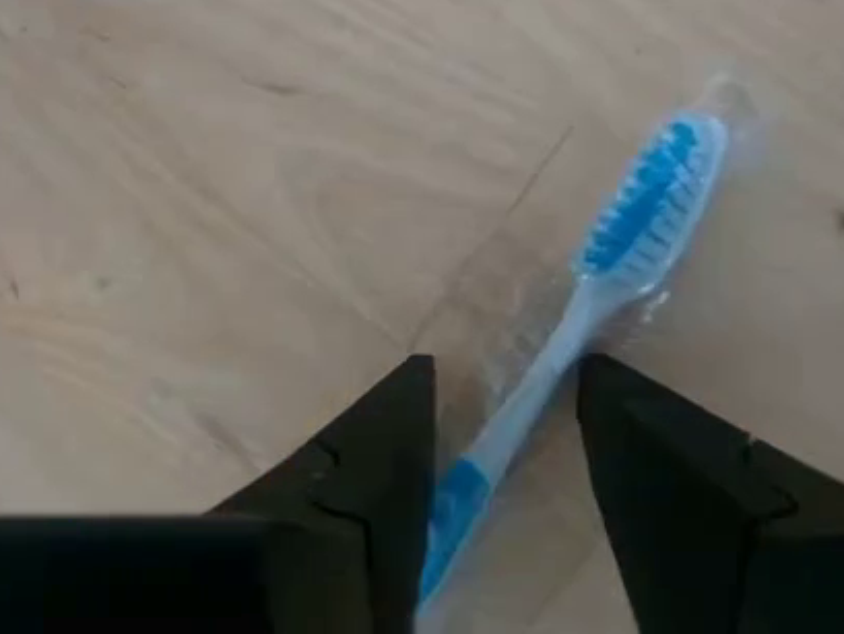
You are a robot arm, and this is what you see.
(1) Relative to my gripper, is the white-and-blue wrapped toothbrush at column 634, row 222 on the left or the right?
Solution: right
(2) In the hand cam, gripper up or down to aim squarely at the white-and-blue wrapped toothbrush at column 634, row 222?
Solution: up
